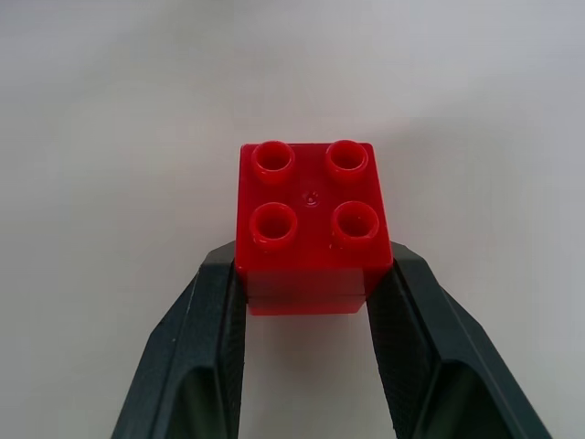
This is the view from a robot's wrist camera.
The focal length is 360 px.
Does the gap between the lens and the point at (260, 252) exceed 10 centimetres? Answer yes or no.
No.
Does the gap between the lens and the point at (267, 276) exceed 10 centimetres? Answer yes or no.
No.
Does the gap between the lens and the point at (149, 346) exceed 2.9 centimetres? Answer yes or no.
Yes.
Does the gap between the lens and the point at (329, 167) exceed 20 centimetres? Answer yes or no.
No.
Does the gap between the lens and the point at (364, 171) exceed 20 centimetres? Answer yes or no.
No.
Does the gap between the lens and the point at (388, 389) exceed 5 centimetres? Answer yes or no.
Yes.
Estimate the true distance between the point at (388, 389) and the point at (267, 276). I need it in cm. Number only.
3
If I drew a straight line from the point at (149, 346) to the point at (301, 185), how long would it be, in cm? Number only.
4
